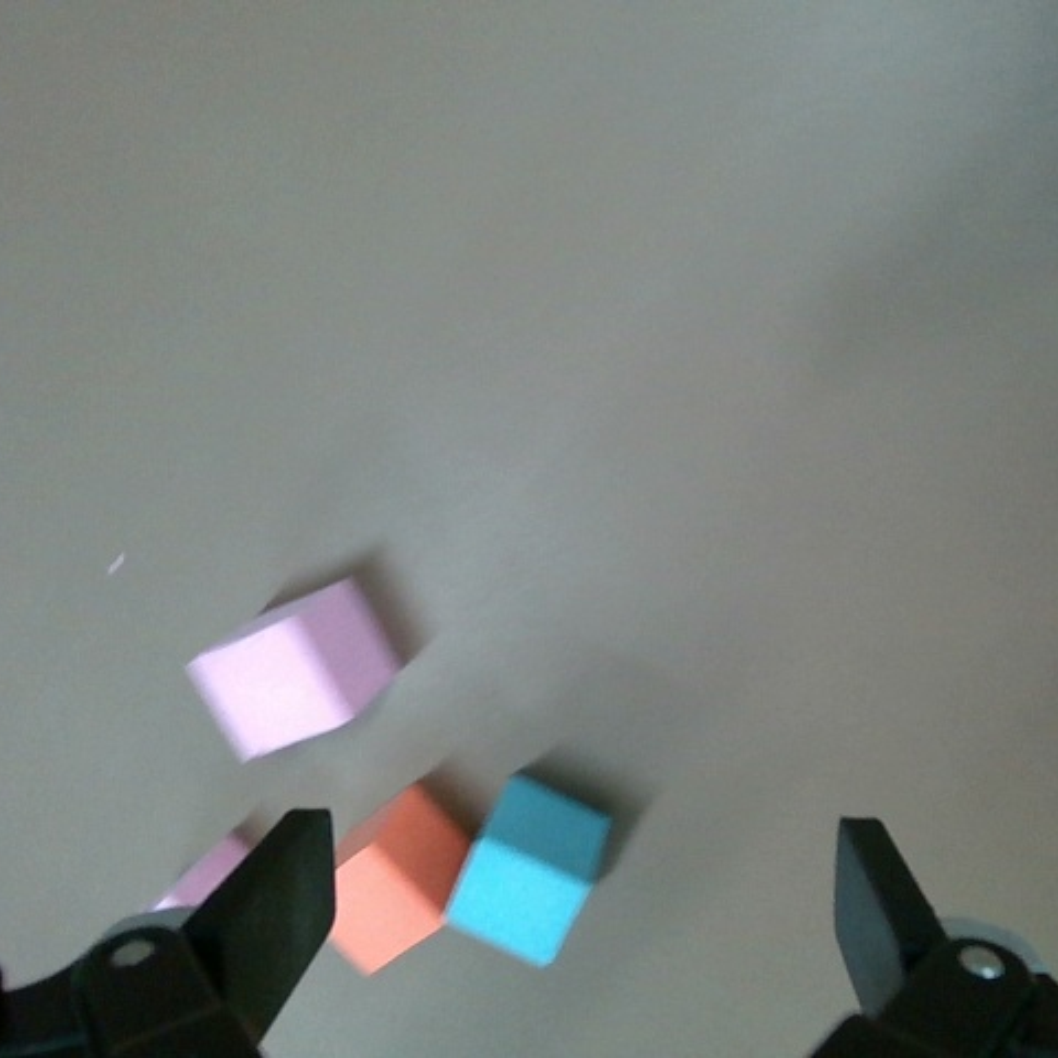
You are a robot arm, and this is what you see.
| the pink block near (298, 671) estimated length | 91 millimeters |
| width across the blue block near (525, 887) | 64 millimeters |
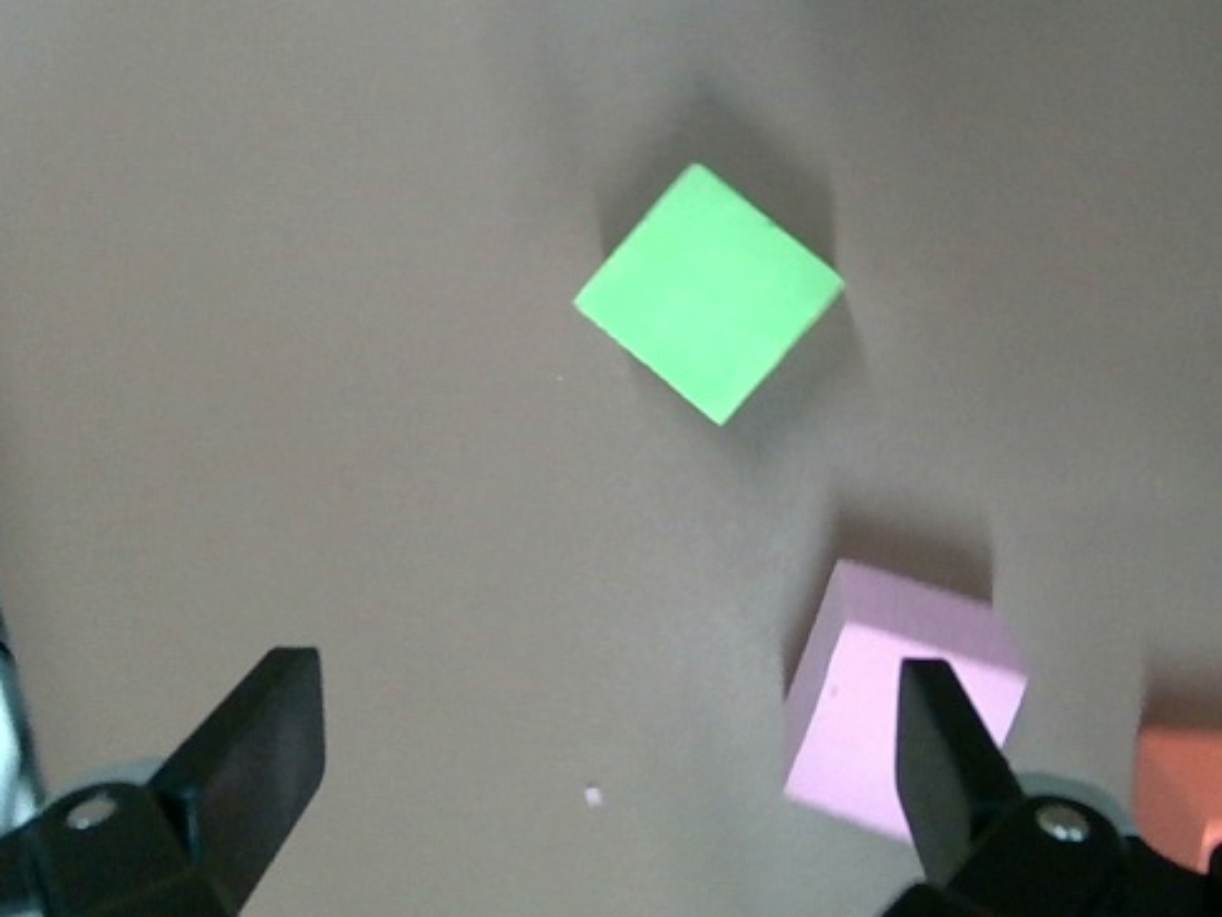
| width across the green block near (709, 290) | 60 millimeters |
